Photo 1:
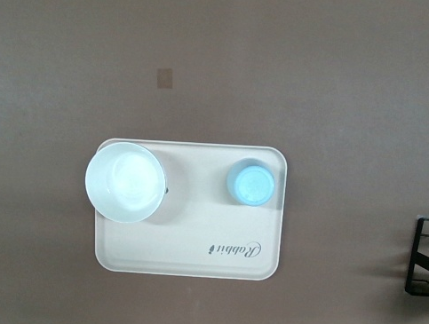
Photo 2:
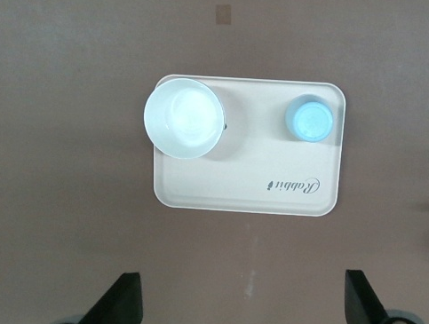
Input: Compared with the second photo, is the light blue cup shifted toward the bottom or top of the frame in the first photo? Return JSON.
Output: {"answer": "bottom"}
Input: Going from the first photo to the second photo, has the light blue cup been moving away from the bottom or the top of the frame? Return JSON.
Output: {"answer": "the bottom"}
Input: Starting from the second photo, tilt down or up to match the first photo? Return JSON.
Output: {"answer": "up"}
